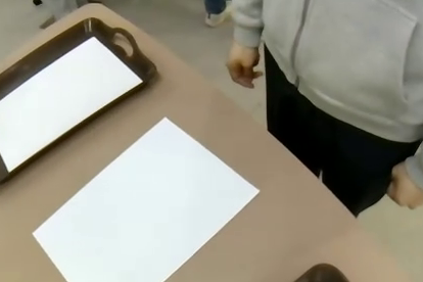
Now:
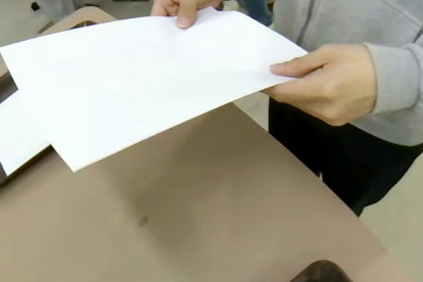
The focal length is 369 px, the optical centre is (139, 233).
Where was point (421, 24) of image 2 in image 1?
moved
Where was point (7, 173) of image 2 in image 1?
[9, 168]
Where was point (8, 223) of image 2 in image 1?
[9, 219]
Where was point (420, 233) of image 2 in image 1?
[417, 237]
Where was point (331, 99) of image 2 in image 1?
moved
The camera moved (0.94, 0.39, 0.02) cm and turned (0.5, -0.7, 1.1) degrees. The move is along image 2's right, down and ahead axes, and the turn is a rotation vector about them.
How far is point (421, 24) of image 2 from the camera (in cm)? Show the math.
Match in image 1: it moved, so can't triangulate
Estimated depth ~ 29.0 cm
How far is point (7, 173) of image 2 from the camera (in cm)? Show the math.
Match in image 1: (9, 168)
Lens distortion: too large to triangulate
Estimated depth ~ 64.5 cm
